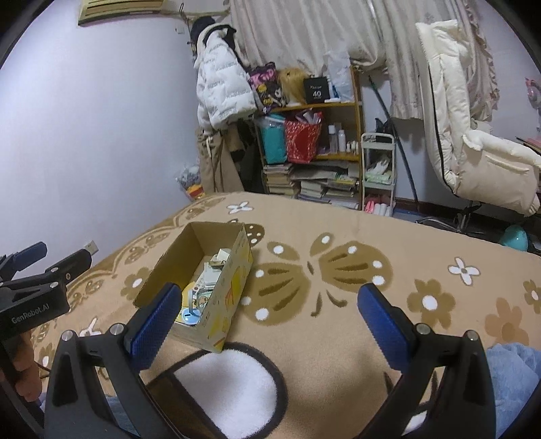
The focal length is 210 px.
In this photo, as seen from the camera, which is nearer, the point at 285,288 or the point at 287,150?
the point at 285,288

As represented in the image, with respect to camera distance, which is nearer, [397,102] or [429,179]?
[397,102]

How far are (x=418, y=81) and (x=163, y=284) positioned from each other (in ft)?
4.589

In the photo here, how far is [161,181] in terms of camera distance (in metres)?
1.410

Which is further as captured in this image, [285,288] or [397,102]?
[397,102]

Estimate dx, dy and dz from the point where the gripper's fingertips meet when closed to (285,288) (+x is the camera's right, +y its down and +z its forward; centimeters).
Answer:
(3.2, 9.4, 27.8)

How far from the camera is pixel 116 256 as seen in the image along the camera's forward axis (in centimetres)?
60.4

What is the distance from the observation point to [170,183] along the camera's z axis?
1.468 meters

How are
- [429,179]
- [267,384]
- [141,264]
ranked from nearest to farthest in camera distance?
[267,384] → [141,264] → [429,179]

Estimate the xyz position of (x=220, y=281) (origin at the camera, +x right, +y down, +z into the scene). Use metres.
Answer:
(-0.078, 0.091, 0.317)

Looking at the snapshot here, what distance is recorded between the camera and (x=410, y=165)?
1.126 meters

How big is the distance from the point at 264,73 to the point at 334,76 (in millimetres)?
431

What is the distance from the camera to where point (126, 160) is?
1161 millimetres

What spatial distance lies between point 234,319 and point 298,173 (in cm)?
117.1

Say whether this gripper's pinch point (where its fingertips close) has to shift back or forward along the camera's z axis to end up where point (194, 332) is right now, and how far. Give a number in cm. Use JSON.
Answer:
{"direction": "forward", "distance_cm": 12.5}

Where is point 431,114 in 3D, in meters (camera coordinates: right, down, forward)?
(0.603, -0.408, 0.519)

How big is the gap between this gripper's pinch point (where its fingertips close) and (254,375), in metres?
0.239

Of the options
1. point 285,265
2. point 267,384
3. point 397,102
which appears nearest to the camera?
point 267,384

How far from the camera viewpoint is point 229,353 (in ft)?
0.992

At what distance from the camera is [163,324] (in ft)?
0.271

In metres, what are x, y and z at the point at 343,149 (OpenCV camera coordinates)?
(0.465, -0.471, 1.202)

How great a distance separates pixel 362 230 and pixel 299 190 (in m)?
0.954

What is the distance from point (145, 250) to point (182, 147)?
1162 millimetres

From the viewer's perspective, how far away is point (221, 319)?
1.049 feet

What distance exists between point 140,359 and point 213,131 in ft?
4.758

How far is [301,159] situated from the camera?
1190mm

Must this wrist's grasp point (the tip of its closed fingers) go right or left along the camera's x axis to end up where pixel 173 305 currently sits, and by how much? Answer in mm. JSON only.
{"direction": "left", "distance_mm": 51}
